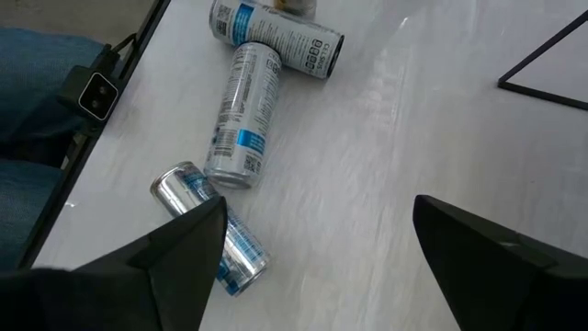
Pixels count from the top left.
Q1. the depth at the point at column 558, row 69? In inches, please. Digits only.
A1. 15.5

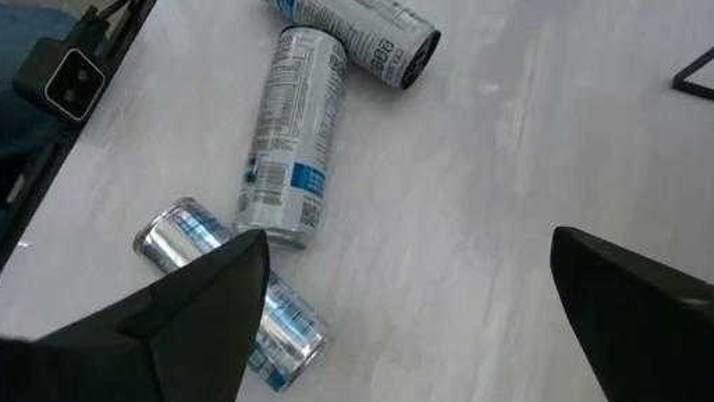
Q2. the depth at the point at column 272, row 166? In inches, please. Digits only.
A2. 11.9

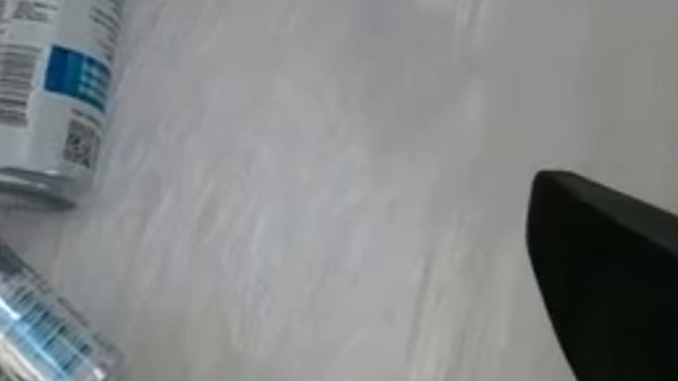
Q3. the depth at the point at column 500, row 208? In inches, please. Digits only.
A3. 14.4

